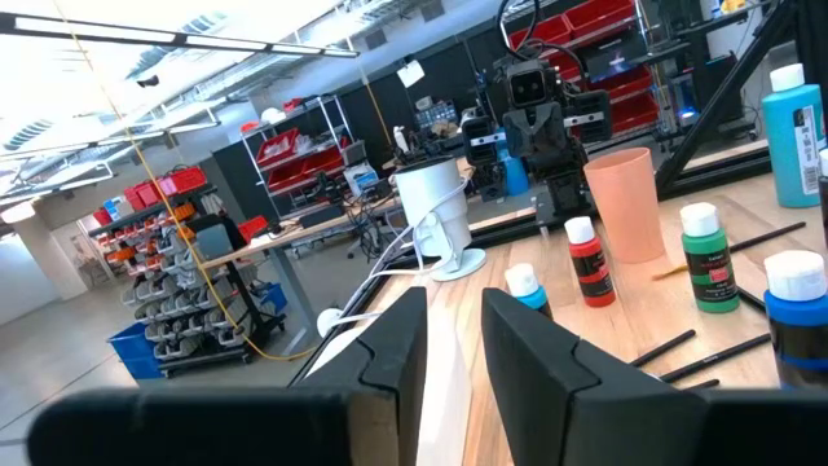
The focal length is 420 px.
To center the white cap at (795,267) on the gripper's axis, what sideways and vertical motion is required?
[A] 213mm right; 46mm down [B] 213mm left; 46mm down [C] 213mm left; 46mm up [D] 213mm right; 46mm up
[A] 213mm right; 46mm down
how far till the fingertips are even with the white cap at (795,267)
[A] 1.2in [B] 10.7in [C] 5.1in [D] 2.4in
[C] 5.1in
